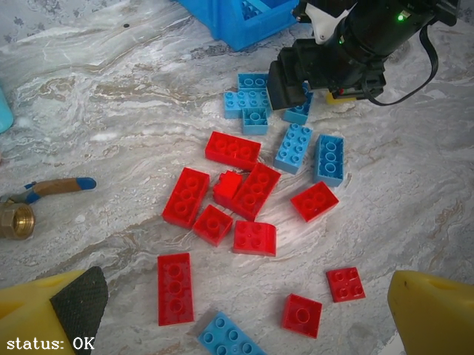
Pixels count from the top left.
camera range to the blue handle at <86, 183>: 33.0 cm
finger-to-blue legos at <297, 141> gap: 30.0 cm
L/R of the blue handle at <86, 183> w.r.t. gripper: Left
